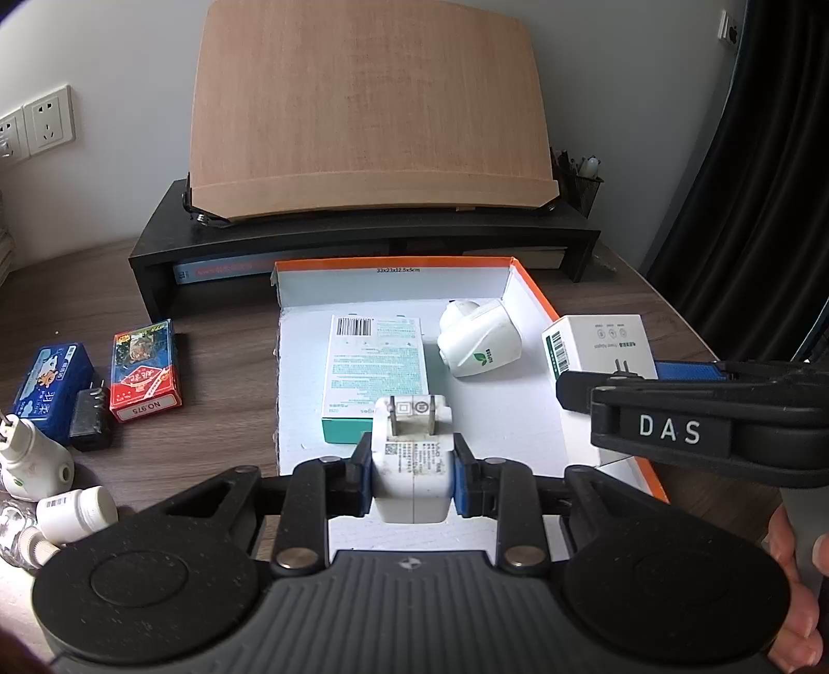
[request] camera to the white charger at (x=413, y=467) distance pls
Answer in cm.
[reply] The camera sees the white charger at (x=413, y=467) at a depth of 11.6 centimetres.
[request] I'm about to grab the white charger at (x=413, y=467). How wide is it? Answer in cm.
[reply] A gripper closing on the white charger at (x=413, y=467) needs an opening of about 2.6 centimetres.
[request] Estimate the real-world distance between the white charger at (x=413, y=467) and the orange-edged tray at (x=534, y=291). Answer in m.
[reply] From the white charger at (x=413, y=467) to the orange-edged tray at (x=534, y=291) it is 0.257 metres.
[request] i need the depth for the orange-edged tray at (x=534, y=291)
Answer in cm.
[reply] In this image, the depth of the orange-edged tray at (x=534, y=291) is roughly 33.1 centimetres.
